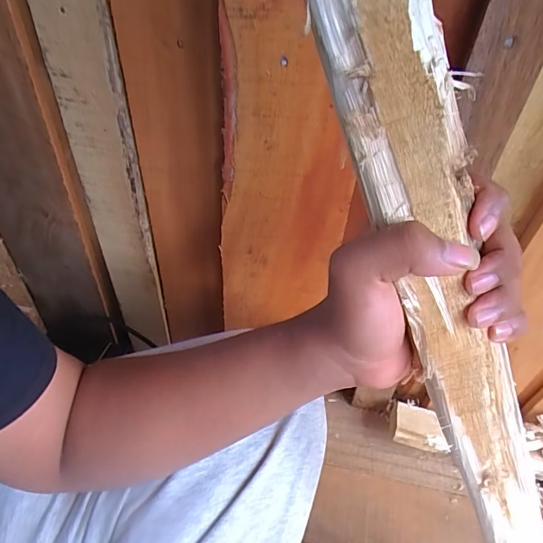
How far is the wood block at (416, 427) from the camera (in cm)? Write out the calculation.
Opposite edges: (391, 428), (449, 446)
Real size ~ 7.7 cm
Apparent size = sqrt((449 - 391)**2 + (446 - 428)**2) = 61 px
Focal length ~ 430 px
Depth = focal length * real size / apparent size = 430 * 7.7 / 61 = 54.3 cm
